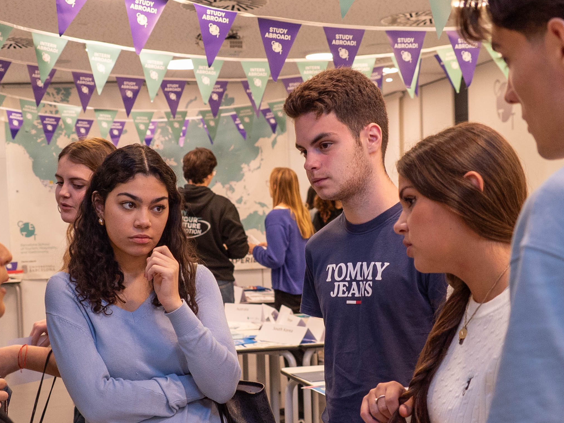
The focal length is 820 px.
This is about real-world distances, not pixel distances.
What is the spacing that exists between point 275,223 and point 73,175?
321 cm

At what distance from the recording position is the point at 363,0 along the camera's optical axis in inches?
253

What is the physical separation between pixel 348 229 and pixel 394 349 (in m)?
0.34

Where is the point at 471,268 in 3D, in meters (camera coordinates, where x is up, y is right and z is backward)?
(-0.10, 0.32, -1.43)

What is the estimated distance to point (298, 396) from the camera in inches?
227

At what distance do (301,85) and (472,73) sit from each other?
4.42m

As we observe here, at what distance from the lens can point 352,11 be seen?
6.87 m

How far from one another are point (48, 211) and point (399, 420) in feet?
30.2

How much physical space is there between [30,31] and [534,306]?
18.4 feet

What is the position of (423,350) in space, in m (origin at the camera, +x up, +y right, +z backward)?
(-0.25, 0.26, -1.52)

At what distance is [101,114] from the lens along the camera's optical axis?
9227mm

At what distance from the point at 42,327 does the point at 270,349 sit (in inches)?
88.2

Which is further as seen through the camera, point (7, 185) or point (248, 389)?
point (7, 185)

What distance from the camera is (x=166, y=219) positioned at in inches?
83.8

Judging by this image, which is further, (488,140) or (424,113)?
(424,113)

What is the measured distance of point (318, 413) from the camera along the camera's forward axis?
4369 millimetres

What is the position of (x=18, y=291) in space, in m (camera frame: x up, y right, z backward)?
(-0.97, -3.22, -9.80)

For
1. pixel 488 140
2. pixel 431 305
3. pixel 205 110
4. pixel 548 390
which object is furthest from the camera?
pixel 205 110

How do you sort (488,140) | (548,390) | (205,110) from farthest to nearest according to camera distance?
1. (205,110)
2. (488,140)
3. (548,390)

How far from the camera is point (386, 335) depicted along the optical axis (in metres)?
1.91

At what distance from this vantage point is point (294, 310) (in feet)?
20.1

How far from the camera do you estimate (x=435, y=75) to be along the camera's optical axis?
9.82 m

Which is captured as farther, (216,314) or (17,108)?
(17,108)
